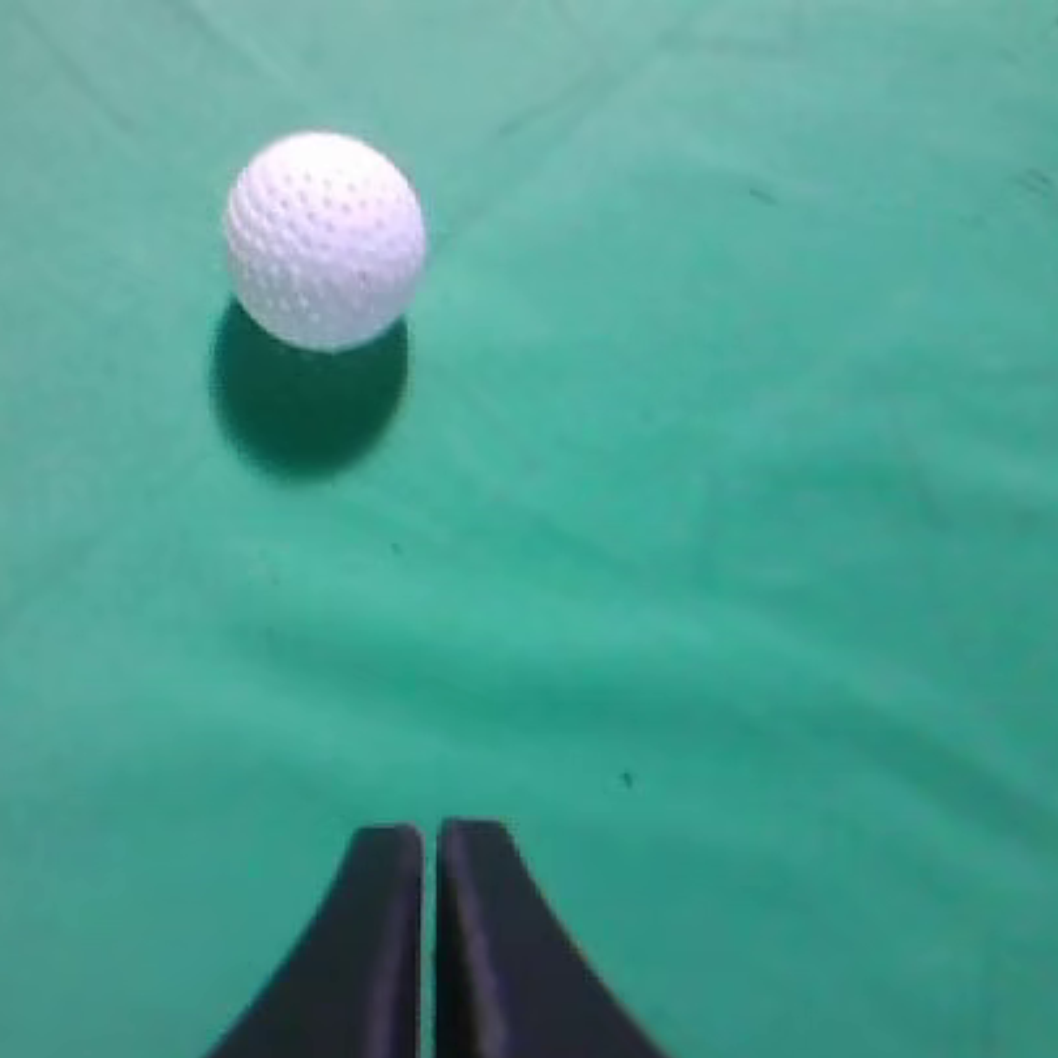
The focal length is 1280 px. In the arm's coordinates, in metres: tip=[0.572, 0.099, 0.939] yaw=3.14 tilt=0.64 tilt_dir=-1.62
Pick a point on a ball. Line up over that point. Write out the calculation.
Ball: at (325, 233)
Spot straight below the gripper: (403, 933)
Error right in the picture ≈ -0.016 m
Error up in the picture ≈ 0.122 m
Picture right, in the arm's axes = (cos(yaw), sin(yaw)) = (cos(3.14), sin(3.14)) = (-1.000, 0.002)
Picture up, in the arm's axes = (-sin(yaw), cos(yaw)) = (-0.002, -1.000)
Move = error right × picture right + error up × picture up = -0.016 × (-1.000, 0.002) + 0.122 × (-0.002, -1.000) = (0.016, -0.122) m
Target = tip + move = (0.572, 0.099) + (0.016, -0.122) = (0.588, -0.023) m
Length of the move = √(0.016² + (-0.122)²) = 0.123 m
Lined up before moving (within 0.02 m)? 0.123 ≥ 0.02, so no
